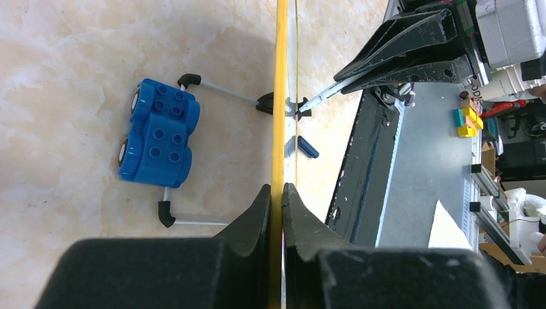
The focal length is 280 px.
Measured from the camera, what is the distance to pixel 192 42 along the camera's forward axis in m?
0.306

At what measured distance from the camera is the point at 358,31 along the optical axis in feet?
1.762

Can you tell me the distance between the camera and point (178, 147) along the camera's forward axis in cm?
24.4

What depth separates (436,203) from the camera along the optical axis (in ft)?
2.090

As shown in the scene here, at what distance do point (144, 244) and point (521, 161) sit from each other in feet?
16.212

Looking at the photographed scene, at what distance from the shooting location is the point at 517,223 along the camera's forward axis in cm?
97.3

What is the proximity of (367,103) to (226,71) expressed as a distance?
295 mm

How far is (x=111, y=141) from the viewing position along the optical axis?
24.3cm

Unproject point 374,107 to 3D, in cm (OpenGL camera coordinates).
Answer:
(18.4, 9.0, -52.7)

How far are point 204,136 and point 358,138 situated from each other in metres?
0.283

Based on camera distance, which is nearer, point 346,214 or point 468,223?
point 346,214

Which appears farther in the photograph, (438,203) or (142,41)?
(438,203)

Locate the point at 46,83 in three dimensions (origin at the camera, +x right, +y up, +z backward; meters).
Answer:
(-0.184, 0.057, -0.219)

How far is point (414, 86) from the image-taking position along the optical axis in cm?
65.4

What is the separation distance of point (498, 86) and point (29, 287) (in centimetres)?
108.9

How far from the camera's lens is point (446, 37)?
20.4 centimetres

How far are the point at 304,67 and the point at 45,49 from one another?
0.308m

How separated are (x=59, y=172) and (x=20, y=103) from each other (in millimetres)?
58

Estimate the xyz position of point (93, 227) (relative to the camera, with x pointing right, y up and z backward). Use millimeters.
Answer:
(-151, -60, -226)

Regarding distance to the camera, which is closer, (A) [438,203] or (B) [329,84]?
(B) [329,84]

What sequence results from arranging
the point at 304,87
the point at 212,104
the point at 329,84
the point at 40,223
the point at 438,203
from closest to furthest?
the point at 40,223
the point at 212,104
the point at 304,87
the point at 329,84
the point at 438,203

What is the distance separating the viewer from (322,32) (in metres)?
0.462

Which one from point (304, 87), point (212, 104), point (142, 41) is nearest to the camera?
point (142, 41)
